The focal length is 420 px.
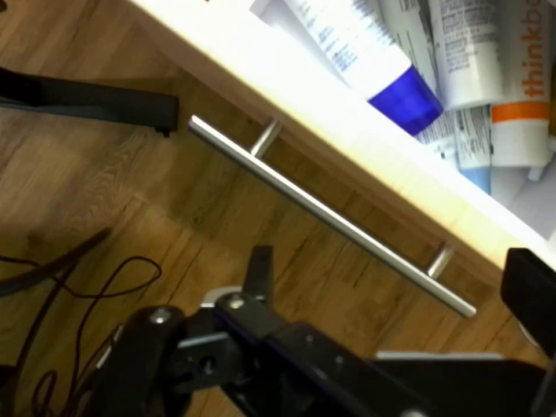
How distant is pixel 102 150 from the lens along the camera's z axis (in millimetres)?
937

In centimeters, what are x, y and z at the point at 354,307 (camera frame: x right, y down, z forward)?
(18.7, 24.2, 101.9)

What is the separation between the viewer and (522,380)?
8.6cm

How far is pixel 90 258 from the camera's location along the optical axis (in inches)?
37.76

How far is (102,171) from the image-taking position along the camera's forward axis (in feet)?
3.090

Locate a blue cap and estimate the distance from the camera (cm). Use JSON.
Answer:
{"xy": [408, 103], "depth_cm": 25.4}

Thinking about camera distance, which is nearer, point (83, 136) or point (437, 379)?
point (437, 379)

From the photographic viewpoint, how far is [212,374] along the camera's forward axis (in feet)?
0.383

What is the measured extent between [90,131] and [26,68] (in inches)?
6.71

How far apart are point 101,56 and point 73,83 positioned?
0.093 m

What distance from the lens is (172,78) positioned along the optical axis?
92.6cm

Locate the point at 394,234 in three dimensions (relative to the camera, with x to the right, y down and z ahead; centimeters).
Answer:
(28.7, 6.5, 102.4)

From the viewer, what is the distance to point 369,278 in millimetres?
1016

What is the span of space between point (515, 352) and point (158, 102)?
41.92 inches

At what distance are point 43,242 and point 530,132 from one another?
96.6 cm

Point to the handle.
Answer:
[318,207]

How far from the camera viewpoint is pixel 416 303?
1034 millimetres
